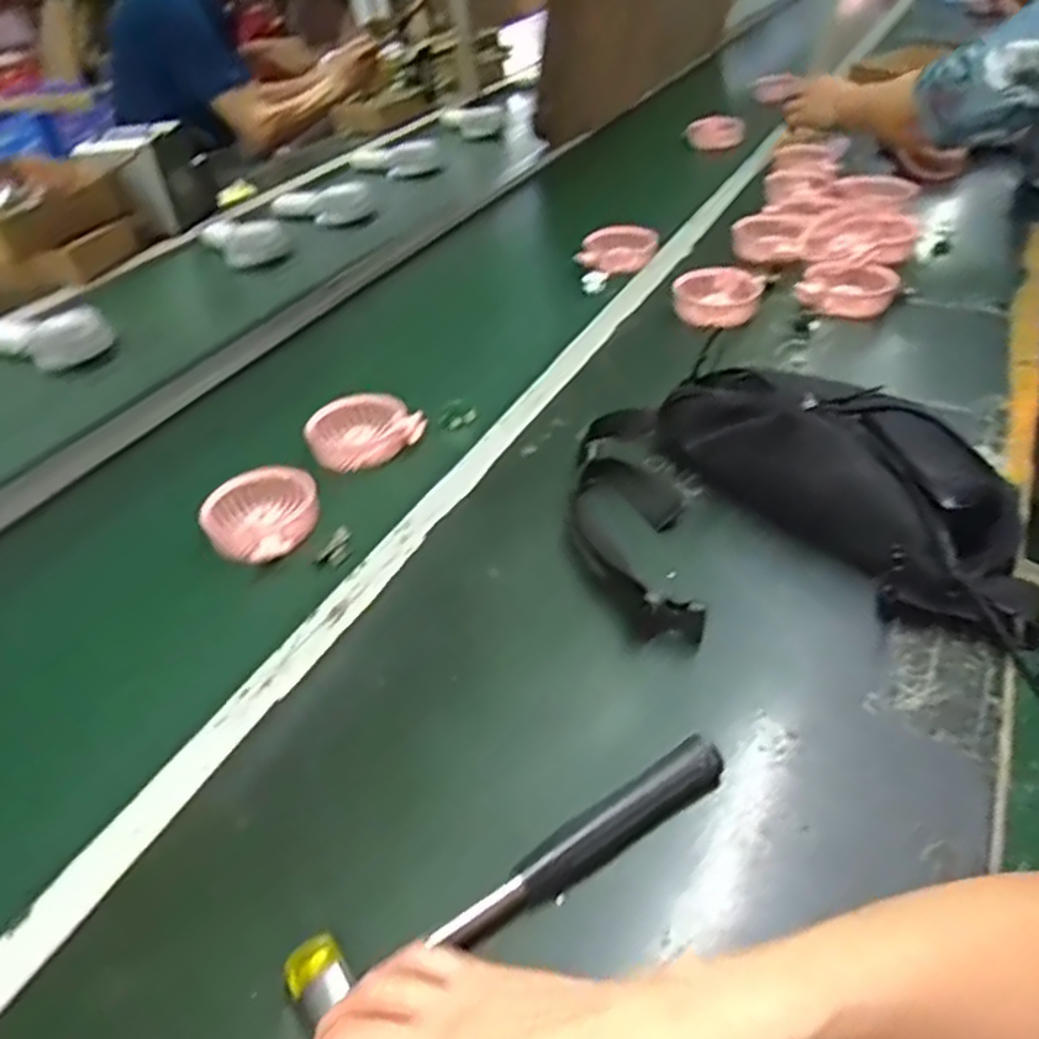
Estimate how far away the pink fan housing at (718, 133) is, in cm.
155.9
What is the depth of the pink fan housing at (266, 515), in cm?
68.4
